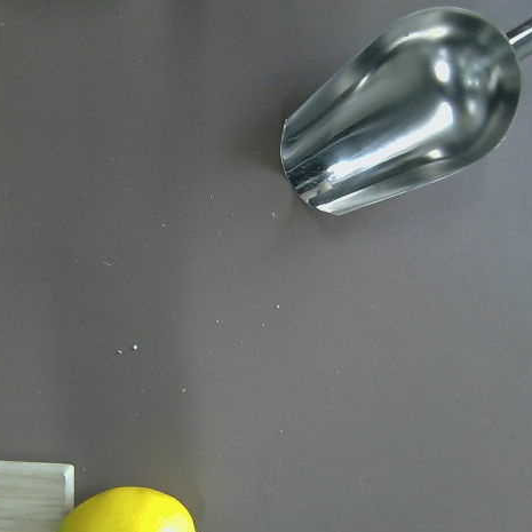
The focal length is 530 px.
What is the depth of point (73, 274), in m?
0.36
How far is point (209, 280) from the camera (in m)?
0.36
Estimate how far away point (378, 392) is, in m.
0.37
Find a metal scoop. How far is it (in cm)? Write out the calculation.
Pixel: (404, 109)
Endpoints: (394, 26), (493, 146)
Apparent span = √((493 - 394)² + (146 - 26)²) = 156 px
Real span ≈ 9.5 cm
Depth = focal length × real span / apparent span = 530 × 9.5 / 156 = 32.3 cm
